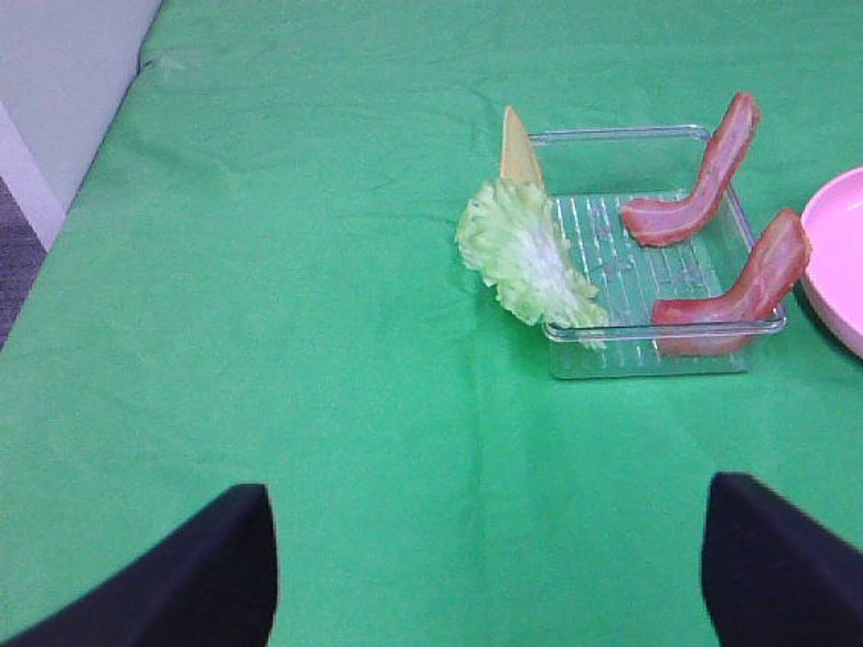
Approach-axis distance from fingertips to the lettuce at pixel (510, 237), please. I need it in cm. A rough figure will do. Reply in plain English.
The forward offset of the lettuce at pixel (510, 237) from the gripper's fingertips along the approach axis is 33 centimetres.
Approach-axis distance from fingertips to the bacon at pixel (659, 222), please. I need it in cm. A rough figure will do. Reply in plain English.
The forward offset of the bacon at pixel (659, 222) from the gripper's fingertips along the approach axis is 42 centimetres.
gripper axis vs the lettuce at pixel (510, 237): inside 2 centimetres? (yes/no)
No.
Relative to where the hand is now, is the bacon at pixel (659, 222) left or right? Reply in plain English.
Relative to the gripper, the bacon at pixel (659, 222) is on the right.
